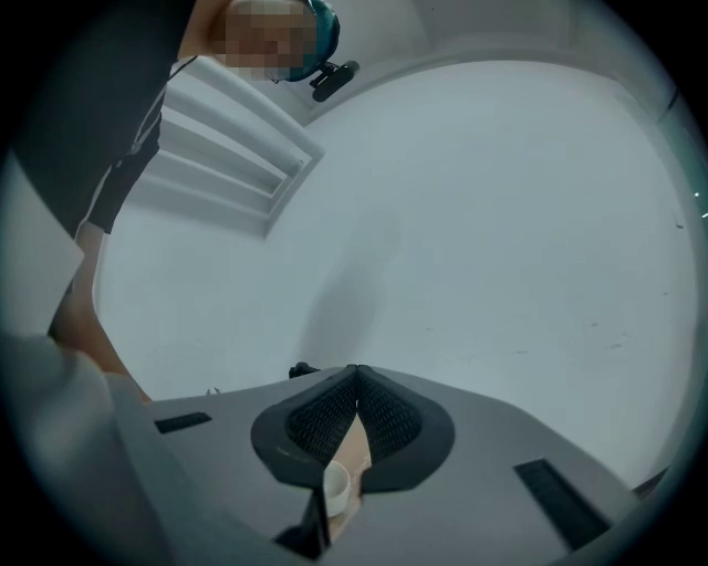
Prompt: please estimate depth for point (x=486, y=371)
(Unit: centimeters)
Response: 37.8 centimeters

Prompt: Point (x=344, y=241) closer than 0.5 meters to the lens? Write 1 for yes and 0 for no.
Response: 0

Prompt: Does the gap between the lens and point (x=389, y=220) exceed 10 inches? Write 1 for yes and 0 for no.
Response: 1

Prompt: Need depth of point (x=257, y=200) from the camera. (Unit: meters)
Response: 1.077 meters

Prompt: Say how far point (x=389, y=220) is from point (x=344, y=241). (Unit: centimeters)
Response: 21.2 centimeters

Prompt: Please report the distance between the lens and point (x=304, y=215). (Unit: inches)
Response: 34.6 inches

